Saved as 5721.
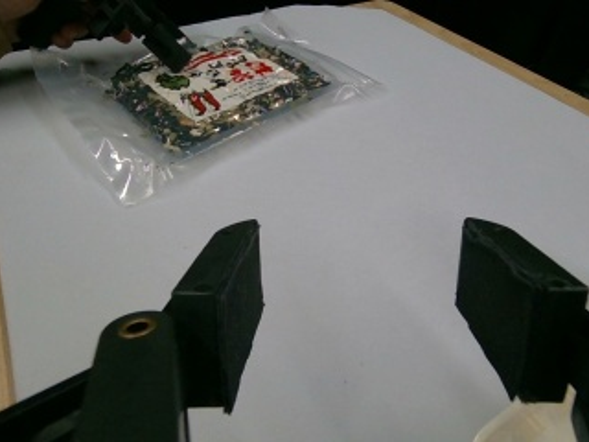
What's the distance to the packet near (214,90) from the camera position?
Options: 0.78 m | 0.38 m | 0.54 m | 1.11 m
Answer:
0.38 m
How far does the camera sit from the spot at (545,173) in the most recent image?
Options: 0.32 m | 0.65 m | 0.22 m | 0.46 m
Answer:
0.32 m
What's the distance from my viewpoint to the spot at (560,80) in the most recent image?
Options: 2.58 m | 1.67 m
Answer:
1.67 m
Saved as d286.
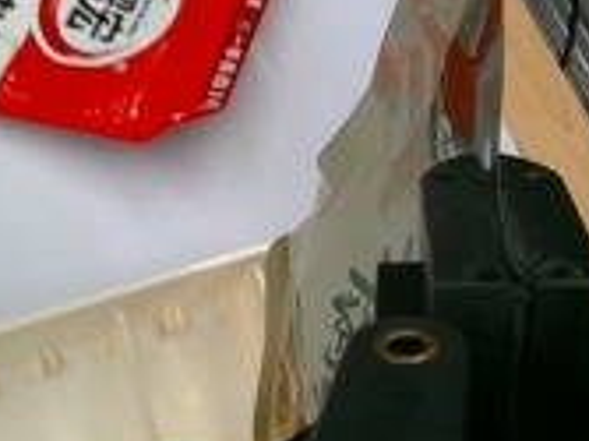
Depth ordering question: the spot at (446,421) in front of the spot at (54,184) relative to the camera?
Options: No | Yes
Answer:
Yes
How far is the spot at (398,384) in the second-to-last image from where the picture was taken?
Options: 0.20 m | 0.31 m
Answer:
0.20 m
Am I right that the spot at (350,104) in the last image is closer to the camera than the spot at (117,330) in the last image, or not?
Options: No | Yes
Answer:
No
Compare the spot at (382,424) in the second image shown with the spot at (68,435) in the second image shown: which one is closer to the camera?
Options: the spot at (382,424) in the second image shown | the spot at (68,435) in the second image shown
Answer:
the spot at (382,424) in the second image shown
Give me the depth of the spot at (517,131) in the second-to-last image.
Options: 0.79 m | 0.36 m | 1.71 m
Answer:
0.36 m
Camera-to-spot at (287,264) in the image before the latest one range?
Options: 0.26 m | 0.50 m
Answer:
0.26 m
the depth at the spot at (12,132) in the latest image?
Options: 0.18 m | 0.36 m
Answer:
0.36 m
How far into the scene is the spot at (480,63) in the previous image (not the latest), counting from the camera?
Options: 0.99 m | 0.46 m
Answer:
0.46 m
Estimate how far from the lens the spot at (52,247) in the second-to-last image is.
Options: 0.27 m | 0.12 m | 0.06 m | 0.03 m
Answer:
0.27 m
